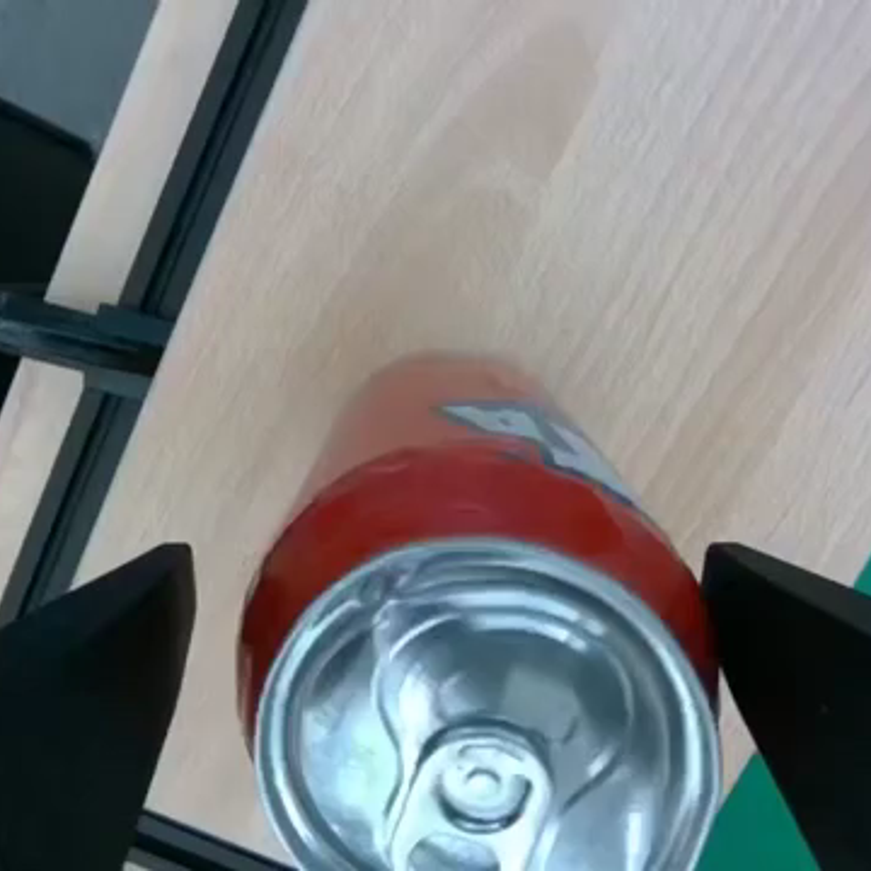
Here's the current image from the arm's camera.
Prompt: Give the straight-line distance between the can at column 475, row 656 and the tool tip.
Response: 2.6 cm

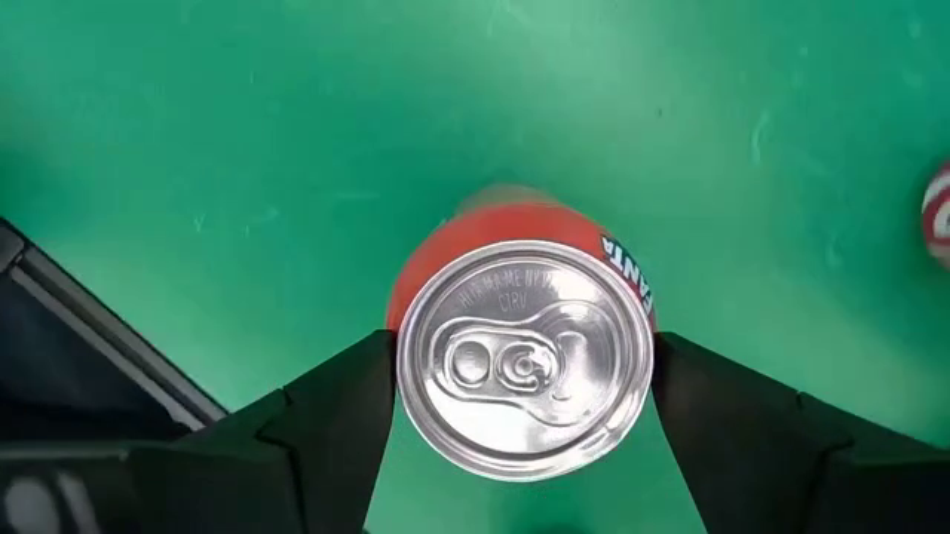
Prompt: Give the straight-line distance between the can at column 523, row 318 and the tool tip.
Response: 1.4 cm

